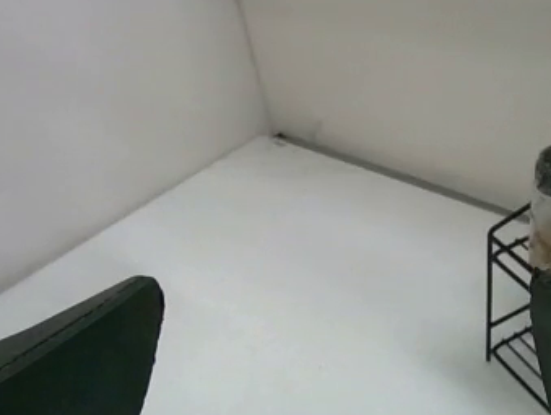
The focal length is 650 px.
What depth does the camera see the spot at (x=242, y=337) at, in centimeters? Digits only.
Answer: 74.6
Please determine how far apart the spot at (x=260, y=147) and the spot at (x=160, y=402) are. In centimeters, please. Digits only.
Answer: 52.0
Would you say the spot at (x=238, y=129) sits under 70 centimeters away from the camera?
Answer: Nope
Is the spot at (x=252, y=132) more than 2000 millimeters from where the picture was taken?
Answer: Nope
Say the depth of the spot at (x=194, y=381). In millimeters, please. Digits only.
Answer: 709
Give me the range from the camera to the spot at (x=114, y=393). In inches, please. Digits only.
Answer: 5.0
